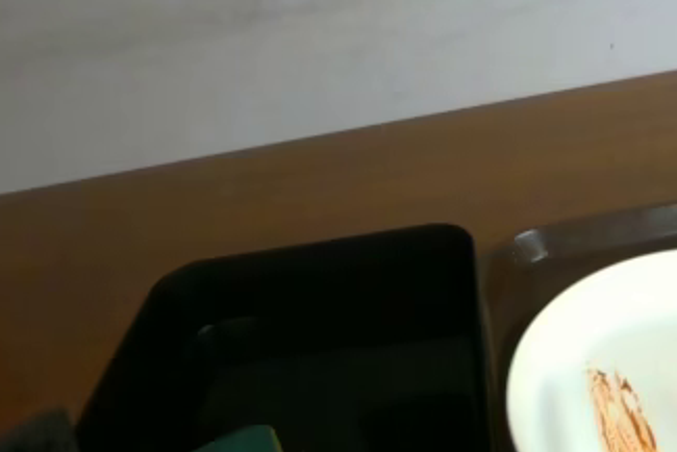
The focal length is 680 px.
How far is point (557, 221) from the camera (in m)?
0.41
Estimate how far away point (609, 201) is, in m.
0.45
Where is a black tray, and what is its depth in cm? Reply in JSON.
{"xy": [315, 338], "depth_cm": 38.4}
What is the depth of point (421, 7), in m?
0.59
